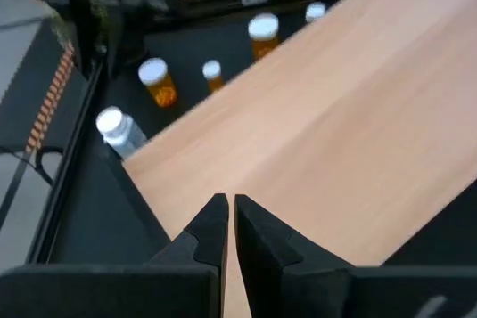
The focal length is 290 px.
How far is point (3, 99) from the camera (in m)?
2.07
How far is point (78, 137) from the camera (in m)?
0.49
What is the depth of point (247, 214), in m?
0.09
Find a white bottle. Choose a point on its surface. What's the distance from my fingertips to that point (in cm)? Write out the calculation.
Where the fingertips would meet: at (228, 210), depth ≈ 11.0 cm
White bottle: at (121, 132), depth ≈ 39.8 cm
Ahead = object depth − fingertip depth = 39.8 − 11.0 = 28.8 cm
Right of the fingertips ≈ -12.1 cm
Down from the fingertips ≈ -5.8 cm
Distance = √(ahead² + right² + down²) = √(28.8² + (-12.1)² + (-5.8)²) = 31.8 cm
